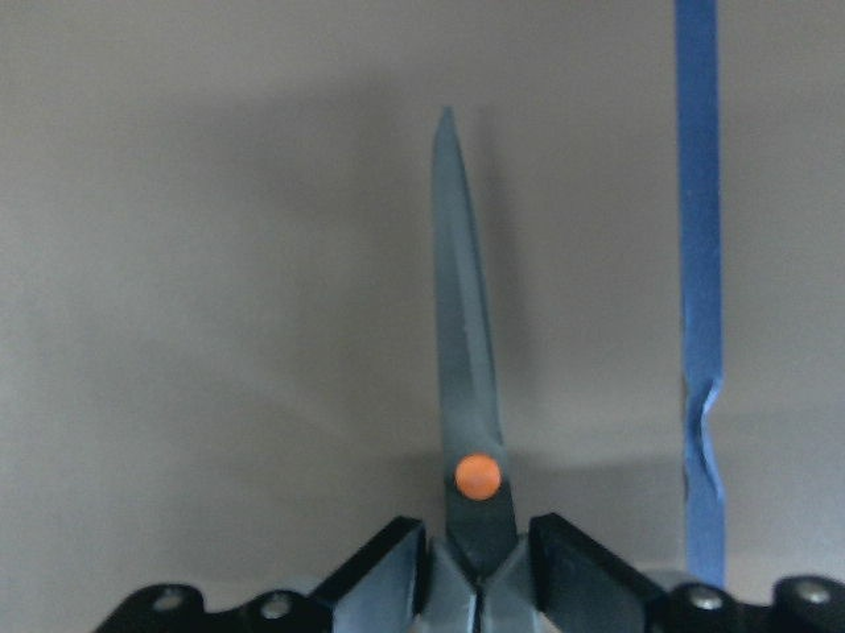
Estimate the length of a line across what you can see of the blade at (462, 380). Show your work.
Real span ≈ 9.7 cm
Opposite edges: (434, 152), (487, 574)
Span in pixels = √((487 − 434)² + (574 − 152)²) = 425 px
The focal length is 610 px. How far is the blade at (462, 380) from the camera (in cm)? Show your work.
Depth = focal length × real span / span in pixels = 610 × 9.7 / 425 = 13.9 cm
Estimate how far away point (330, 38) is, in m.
0.142
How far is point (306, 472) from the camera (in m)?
0.152
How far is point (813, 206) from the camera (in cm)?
14.8
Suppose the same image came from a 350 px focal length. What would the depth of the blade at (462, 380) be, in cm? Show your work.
Depth = focal length × real span / span in pixels = 350 × 9.7 / 425 = 8.0 cm
